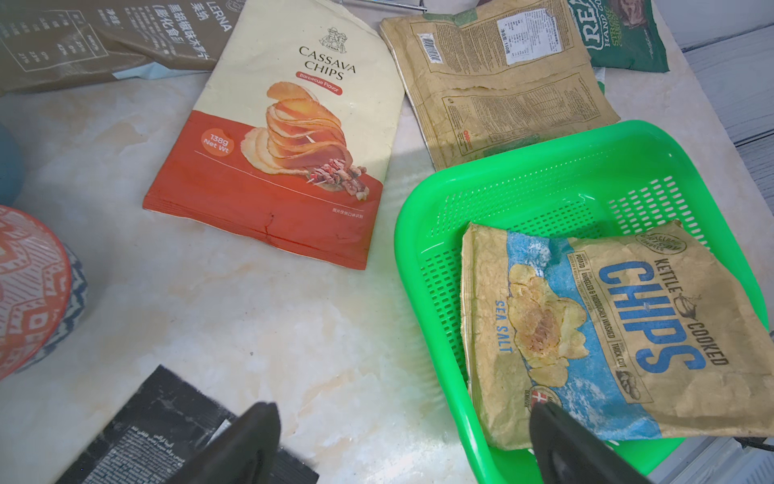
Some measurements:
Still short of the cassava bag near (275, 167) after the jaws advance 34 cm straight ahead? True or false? false
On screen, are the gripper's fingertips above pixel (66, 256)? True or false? False.
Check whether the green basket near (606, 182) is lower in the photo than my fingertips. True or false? False.
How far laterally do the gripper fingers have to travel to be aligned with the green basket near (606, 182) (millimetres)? Approximately 281 mm right.
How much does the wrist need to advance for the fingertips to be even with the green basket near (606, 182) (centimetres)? Approximately 30.1 cm.
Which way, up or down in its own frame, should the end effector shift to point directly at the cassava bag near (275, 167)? The gripper should go up.
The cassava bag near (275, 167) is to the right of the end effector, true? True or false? false
